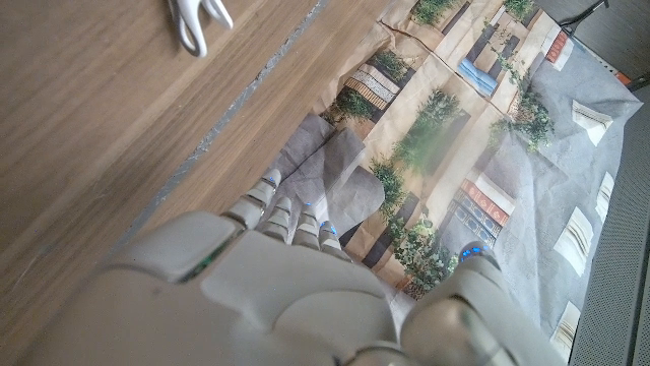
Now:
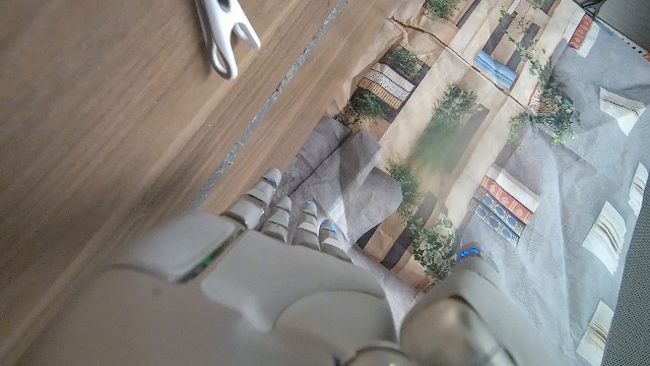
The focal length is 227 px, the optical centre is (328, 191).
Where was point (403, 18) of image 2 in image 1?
[391, 22]
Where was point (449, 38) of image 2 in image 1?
[434, 44]
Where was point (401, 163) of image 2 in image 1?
[385, 163]
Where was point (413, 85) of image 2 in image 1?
[399, 88]
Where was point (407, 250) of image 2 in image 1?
[388, 249]
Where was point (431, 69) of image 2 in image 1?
[416, 73]
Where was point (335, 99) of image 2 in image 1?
[321, 97]
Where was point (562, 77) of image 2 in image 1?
[539, 88]
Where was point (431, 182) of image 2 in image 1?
[413, 183]
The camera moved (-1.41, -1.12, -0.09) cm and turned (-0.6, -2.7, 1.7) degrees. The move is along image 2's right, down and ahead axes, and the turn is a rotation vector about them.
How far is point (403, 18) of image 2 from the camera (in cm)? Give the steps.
In image 1: (391, 22)
Lens distortion: small, but non-square pixels can throw off triangulation
Estimated depth ≈ 63.6 cm
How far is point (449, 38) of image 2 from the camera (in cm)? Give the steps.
In image 1: (434, 44)
Lens distortion: small, but non-square pixels can throw off triangulation
Estimated depth ≈ 62.4 cm
